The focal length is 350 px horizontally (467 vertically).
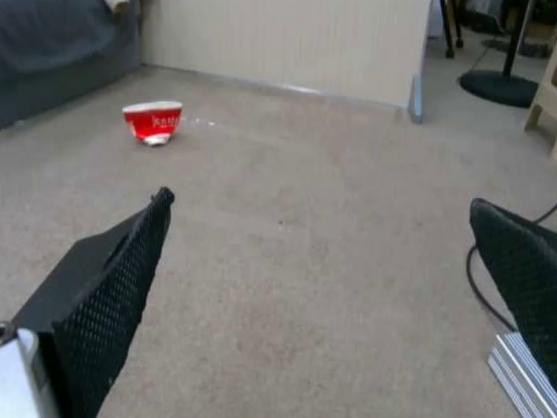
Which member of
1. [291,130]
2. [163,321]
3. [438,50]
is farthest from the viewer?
[438,50]

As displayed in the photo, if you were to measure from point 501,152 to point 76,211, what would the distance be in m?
1.23

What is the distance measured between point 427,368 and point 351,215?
13.41 inches

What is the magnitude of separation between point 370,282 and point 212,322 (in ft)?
0.92

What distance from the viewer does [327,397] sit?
450 mm

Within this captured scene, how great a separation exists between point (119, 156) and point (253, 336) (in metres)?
0.61

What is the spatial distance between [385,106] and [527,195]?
595mm

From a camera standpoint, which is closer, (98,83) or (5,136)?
(5,136)

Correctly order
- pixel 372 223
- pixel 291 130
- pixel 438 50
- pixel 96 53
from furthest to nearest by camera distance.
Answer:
pixel 438 50 → pixel 96 53 → pixel 291 130 → pixel 372 223

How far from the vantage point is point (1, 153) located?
917 millimetres

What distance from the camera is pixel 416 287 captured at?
2.032 feet

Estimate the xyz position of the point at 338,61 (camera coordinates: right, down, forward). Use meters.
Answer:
(0.235, -0.434, 1.373)

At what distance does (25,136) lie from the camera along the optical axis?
0.99 m

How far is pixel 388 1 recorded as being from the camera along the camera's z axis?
1.26 metres

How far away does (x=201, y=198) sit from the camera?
2.637 ft

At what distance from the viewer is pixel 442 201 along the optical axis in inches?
33.90

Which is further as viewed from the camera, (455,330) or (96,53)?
(96,53)

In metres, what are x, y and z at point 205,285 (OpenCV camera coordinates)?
(-0.122, 0.096, 0.595)

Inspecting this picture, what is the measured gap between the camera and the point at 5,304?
21.28 inches

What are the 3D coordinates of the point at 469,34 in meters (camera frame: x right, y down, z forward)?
(1.671, -1.149, 2.984)

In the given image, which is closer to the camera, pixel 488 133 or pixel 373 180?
pixel 373 180

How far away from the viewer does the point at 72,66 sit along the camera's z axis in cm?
118.2

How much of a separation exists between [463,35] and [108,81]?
280.3 centimetres
